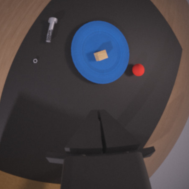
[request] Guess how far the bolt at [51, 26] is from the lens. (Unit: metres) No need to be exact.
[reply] 0.28 metres
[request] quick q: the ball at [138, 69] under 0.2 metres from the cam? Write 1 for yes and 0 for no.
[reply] 0
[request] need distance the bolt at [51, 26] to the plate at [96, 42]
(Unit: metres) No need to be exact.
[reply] 0.18 metres
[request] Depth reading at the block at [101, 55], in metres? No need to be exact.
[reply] 0.36 metres
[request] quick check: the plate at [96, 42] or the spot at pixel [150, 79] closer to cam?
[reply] the plate at [96, 42]
